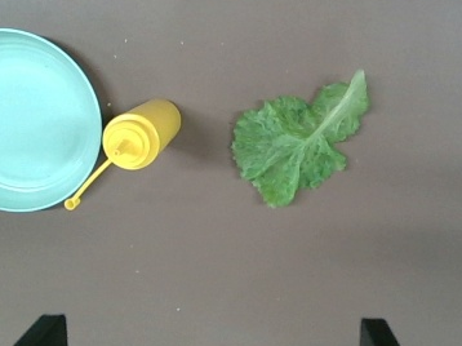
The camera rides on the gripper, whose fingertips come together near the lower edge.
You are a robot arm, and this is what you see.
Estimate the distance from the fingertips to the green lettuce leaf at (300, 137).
0.382 m.
